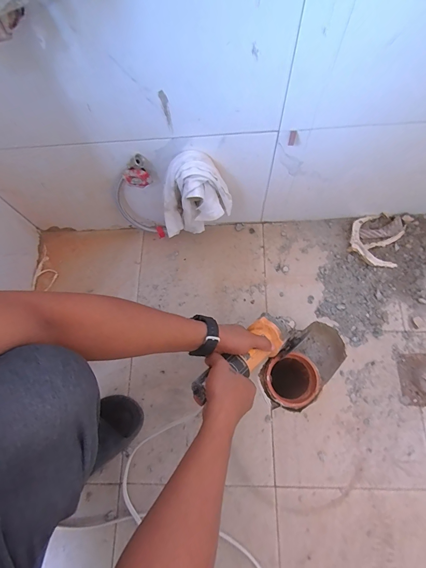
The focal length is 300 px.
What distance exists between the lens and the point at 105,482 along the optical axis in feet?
1.929

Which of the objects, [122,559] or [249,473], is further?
[249,473]

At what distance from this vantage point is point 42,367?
10.22 inches

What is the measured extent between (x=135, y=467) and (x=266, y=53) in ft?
2.379

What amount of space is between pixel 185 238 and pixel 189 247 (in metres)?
0.029

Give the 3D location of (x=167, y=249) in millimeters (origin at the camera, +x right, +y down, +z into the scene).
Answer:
(-116, -89, 752)

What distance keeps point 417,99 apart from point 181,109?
34.8 centimetres

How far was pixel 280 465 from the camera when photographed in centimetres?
58.6

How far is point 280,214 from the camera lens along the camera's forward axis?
0.735 m

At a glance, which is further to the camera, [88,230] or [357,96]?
[88,230]

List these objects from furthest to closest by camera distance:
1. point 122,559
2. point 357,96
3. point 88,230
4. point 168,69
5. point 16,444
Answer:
point 88,230
point 357,96
point 168,69
point 122,559
point 16,444

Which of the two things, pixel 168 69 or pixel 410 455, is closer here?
pixel 168 69

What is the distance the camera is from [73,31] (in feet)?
1.170

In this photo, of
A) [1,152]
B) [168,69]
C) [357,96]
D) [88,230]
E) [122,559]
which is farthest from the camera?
[88,230]

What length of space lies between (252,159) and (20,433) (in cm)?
51.8

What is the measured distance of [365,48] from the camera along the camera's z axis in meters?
0.367

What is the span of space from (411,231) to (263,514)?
2.309 ft

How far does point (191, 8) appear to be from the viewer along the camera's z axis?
1.057 feet

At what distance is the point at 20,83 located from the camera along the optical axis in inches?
15.23

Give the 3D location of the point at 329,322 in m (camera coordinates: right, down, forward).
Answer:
(0.266, 0.088, 0.676)

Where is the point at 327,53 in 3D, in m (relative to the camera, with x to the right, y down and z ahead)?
(0.142, -0.285, 0.367)

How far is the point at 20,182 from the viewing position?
1.996 feet

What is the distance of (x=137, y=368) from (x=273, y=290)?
0.356 metres
